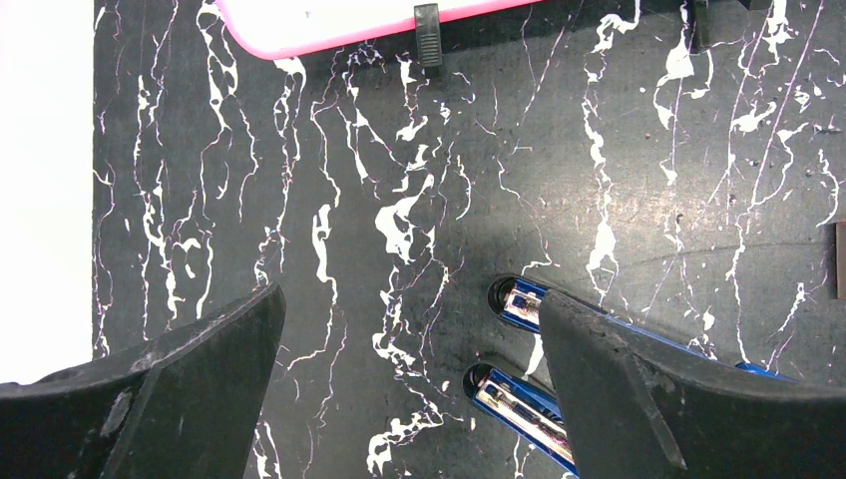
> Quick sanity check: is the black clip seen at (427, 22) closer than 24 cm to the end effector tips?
yes
